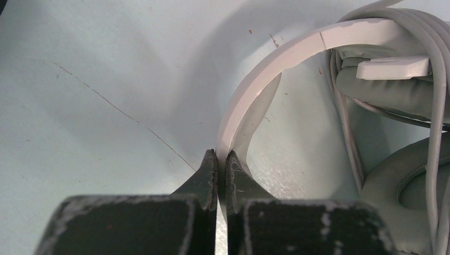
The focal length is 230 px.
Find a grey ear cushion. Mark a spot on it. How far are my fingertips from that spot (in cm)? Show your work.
Where the fingertips would meet: pixel (222, 155), depth ≈ 14.9 cm
Grey ear cushion: pixel (400, 95), depth ≈ 12.0 cm
Ahead = object depth - fingertip depth = 12.0 - 14.9 = -2.9 cm
Right of the fingertips ≈ 9.5 cm
Down from the fingertips ≈ -3.5 cm
Total distance = √(ahead² + right² + down²) = √((-2.9)² + 9.5² + (-3.5)²) = 10.5 cm
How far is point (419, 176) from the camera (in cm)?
15.7
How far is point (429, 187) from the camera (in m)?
0.118
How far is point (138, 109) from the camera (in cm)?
16.3
